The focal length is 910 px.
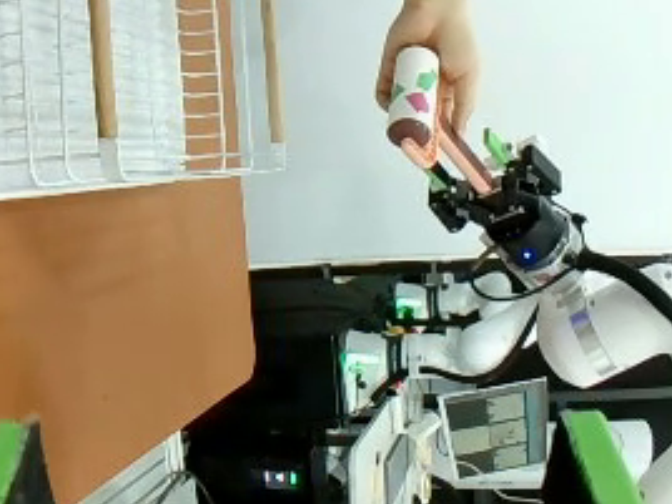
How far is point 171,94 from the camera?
101.5cm

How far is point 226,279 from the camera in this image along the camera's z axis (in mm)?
1195

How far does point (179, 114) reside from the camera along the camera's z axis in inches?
40.72

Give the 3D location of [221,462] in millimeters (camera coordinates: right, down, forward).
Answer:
(-311, 587, 2467)

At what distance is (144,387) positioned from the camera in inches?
36.70

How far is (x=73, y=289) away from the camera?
0.793 m

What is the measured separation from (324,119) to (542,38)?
509 millimetres

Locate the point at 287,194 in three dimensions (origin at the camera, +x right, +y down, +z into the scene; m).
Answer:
(-0.109, -0.128, 2.025)

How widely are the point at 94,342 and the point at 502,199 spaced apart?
0.440 meters

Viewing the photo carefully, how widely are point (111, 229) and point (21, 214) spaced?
0.543 ft

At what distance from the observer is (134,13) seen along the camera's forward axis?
91.5 centimetres

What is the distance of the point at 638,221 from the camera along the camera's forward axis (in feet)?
6.118

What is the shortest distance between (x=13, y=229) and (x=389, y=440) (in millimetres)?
2025

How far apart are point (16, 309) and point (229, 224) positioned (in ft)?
1.756

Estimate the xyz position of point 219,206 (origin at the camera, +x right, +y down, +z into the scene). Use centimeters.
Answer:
(-15.1, -5.8, 117.4)

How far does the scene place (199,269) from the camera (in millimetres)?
1101

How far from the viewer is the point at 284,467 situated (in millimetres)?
2391
